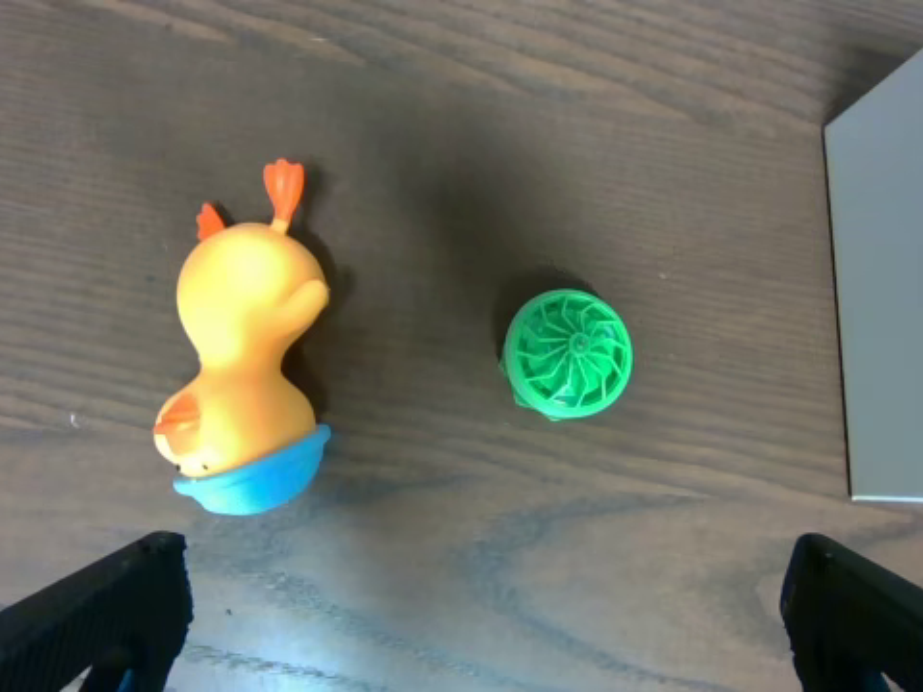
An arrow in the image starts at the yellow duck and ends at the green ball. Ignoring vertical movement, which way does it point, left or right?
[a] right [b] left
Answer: a
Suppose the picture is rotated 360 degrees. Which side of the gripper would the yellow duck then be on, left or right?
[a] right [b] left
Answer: b
